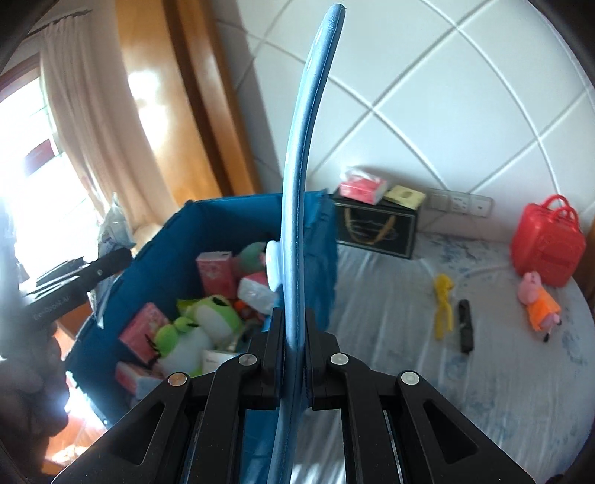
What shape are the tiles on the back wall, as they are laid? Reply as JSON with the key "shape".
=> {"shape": "diamond"}
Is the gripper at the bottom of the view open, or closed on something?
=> It appears closed on a long, thin light-blue object.
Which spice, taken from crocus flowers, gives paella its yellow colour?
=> Saffron
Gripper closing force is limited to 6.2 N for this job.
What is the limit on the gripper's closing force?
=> 6.2 N
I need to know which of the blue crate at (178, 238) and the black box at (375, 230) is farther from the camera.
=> black box
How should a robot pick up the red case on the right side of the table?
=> It should grasp the case by the handle on top and lift it straight up gently.
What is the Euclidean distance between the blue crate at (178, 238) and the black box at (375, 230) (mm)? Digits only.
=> 570
